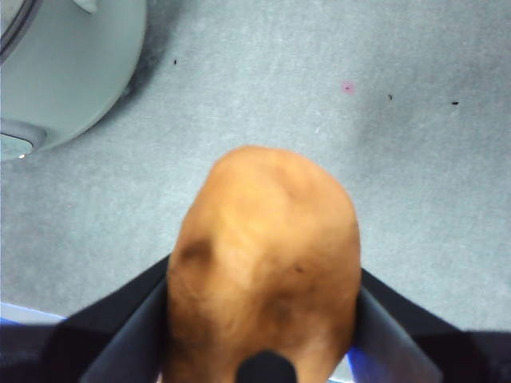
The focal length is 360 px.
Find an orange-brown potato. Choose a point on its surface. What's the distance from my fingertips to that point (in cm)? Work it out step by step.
Where the fingertips would meet: at (261, 259), depth ≈ 13.4 cm
Orange-brown potato: at (263, 275), depth ≈ 8.1 cm
Forward = object depth - fingertip depth = 8.1 - 13.4 = -5.3 cm
Right of the fingertips ≈ 0.1 cm
Down from the fingertips ≈ -0.7 cm
Total distance = √(forward² + right² + down²) = √((-5.3)² + 0.1² + (-0.7)²) = 5.3 cm
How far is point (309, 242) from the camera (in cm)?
8.5
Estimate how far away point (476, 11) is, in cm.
31.0
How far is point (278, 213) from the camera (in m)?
0.085
